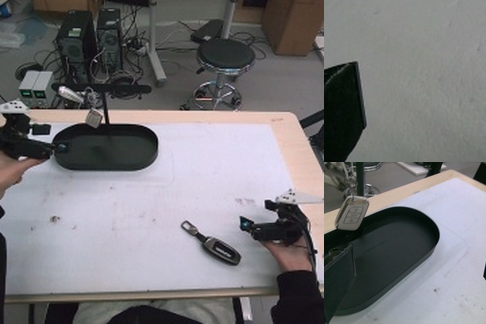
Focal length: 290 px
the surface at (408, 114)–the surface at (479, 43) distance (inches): 2.2
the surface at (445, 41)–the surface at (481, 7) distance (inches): 1.3
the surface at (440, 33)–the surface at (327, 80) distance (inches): 4.0
